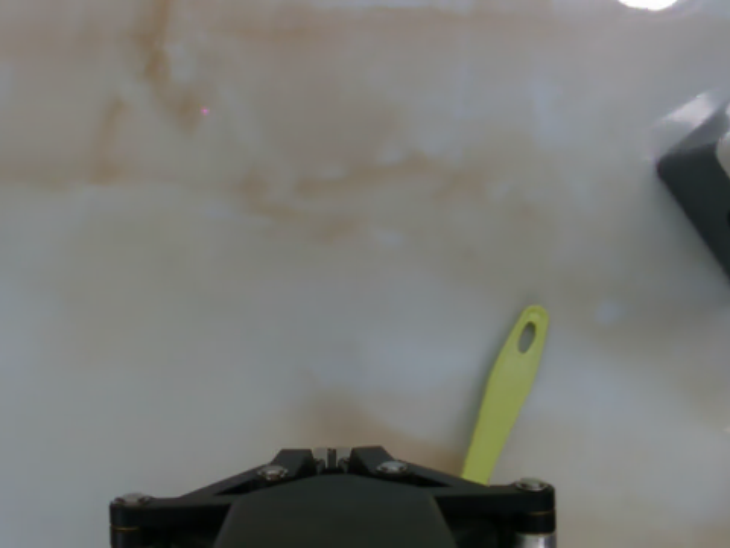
<question>depth of point (499, 58)
A: 542 mm
B: 297 mm</question>
<answer>B: 297 mm</answer>
<question>From where this photo was taken, how far away is point (701, 49)?
A: 498 mm
B: 308 mm</question>
<answer>B: 308 mm</answer>
<question>How far does point (221, 324) lie from the point of view of this shot?
A: 1190 mm
B: 284 mm
C: 582 mm</question>
<answer>B: 284 mm</answer>
<question>What distance is point (347, 76) from the camera at?
A: 704 mm
B: 290 mm
C: 186 mm
D: 452 mm</question>
<answer>B: 290 mm</answer>
<question>Next, the distance between point (499, 58) and point (534, 425).
A: 102 mm
B: 158 mm
C: 245 mm</question>
<answer>B: 158 mm</answer>
<question>how far between point (347, 76) and point (701, 49)
A: 316 mm
B: 109 mm
C: 156 mm
D: 222 mm</question>
<answer>C: 156 mm</answer>
<question>What's the depth of point (598, 411) in this frame?
A: 304 mm
B: 155 mm</question>
<answer>A: 304 mm</answer>
<question>How far is point (269, 311) from point (598, 411)?
A: 149 mm
B: 290 mm
C: 40 mm
D: 77 mm</question>
<answer>A: 149 mm</answer>
